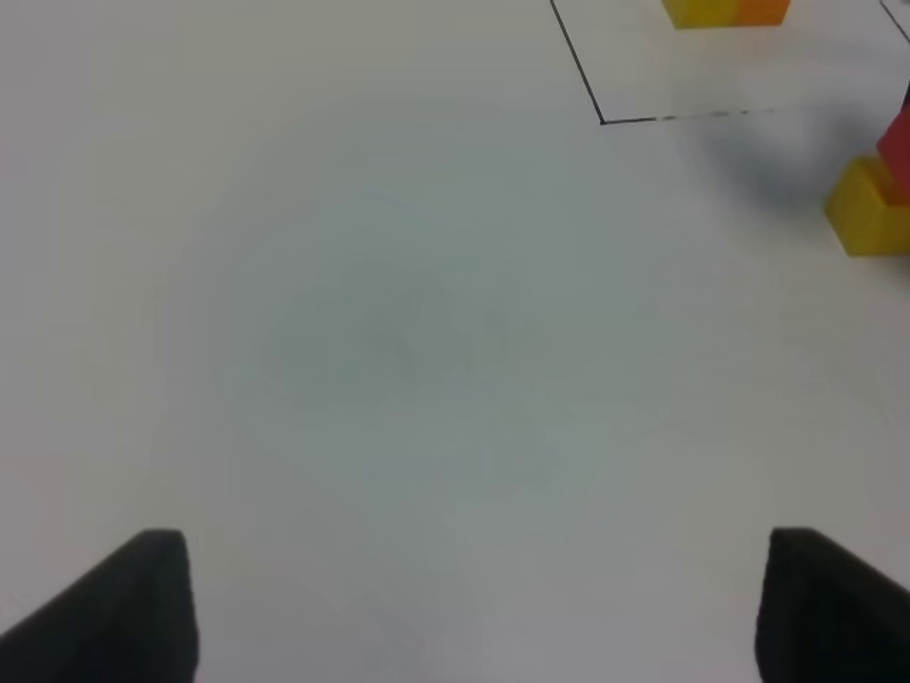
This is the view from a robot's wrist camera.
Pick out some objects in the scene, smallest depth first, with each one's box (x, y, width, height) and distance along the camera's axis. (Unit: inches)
1. red block: [877, 108, 33, 87]; 16.7 in
2. yellow block: [826, 157, 84, 99]; 17.3 in

